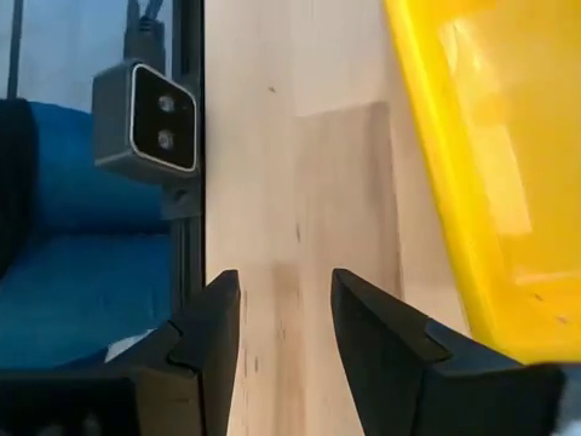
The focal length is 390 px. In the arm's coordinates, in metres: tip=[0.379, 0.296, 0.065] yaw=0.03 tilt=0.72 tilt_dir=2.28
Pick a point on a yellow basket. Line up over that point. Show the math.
Yellow basket: pixel (517, 64)
Where the gripper would land: (349, 287)
Offset right in the picture ~ 0.068 m
Offset up in the picture ~ 0.082 m
Picture right, in the arm's axes = (cos(yaw), sin(yaw)) = (cos(0.03), sin(0.03)) = (1.000, 0.030)
Picture up, in the arm's axes = (-sin(yaw), cos(yaw)) = (-0.030, 1.000)
Move = offset right * picture right + offset up * picture up = 0.068 * (1.000, 0.030) + 0.082 * (-0.030, 1.000) = (0.066, 0.084) m
Goal = tip + move = (0.379, 0.296) + (0.066, 0.084) = (0.445, 0.380) m
Distance to move = sqrt(0.066**2 + 0.084**2) = 0.107 m
Lined up to begin with (within 0.02 m)? 0.107 >= 0.02, so no
